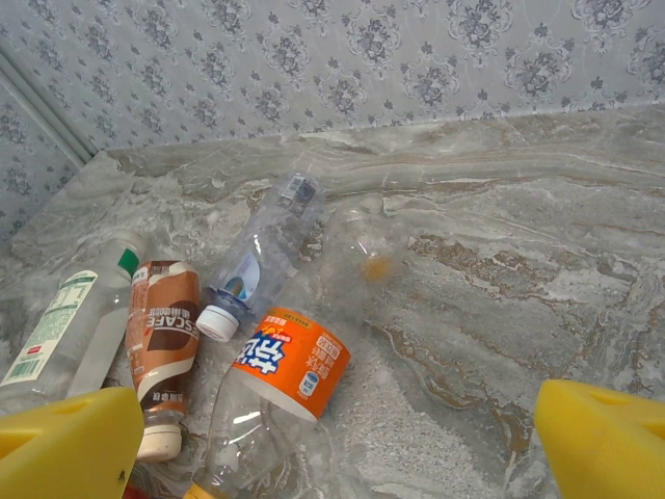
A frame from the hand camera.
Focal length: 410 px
How far is the surface at (x=455, y=60) from where the picture was taken?
Answer: 45.6 cm
Work out how far the surface at (x=317, y=66) is from the camera's viewpoint.
Answer: 51.1 cm
Depth-wise, the surface at (x=63, y=391) or the surface at (x=497, y=203): which comes first?
Answer: The surface at (x=63, y=391)
Estimate depth: the surface at (x=229, y=379).
Answer: 26.4 cm
Can you tell how far the surface at (x=248, y=109) is from the camera?
Answer: 59.6 cm
what is distance of the surface at (x=527, y=229) to the camera
Answer: 35.0 cm
Measure how far the surface at (x=229, y=379) and the surface at (x=497, y=203) are from each other.
Answer: 28.0 cm
